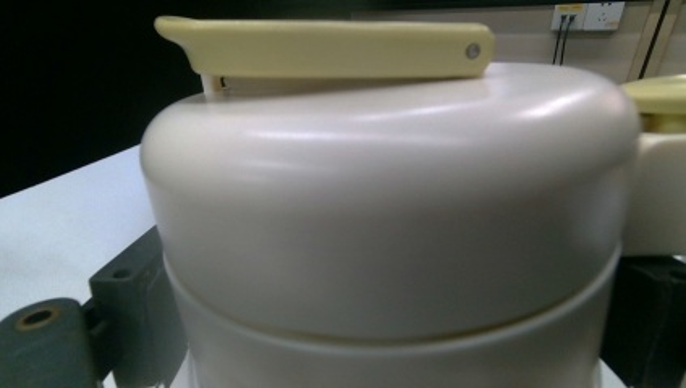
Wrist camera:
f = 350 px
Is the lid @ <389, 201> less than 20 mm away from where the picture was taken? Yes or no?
No
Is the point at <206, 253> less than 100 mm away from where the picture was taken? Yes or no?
Yes
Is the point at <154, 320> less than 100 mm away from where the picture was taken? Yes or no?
Yes
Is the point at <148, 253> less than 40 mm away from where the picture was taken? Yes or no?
No
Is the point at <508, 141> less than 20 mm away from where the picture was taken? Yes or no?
No
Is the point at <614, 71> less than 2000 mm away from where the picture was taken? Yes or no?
Yes
